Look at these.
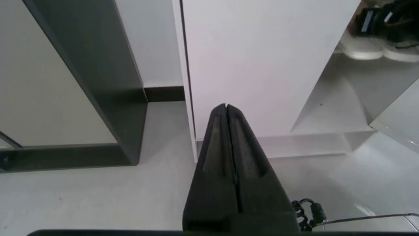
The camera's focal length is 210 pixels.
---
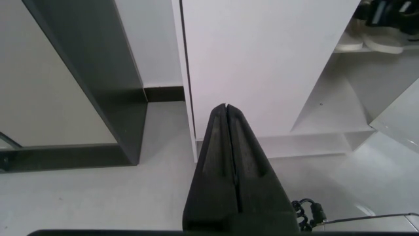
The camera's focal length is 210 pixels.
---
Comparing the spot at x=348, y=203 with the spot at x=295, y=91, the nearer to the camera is the spot at x=295, y=91.
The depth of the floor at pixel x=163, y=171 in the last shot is 68.5 cm.
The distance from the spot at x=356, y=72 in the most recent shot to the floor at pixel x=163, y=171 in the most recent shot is 67.3 cm.
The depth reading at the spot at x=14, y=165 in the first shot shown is 66.7 cm.
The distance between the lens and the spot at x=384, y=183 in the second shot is 65.7 cm.
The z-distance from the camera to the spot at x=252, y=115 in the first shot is 51.4 cm.
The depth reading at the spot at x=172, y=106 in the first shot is 84.3 cm.
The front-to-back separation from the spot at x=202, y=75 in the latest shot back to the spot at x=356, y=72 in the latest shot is 24.4 cm.
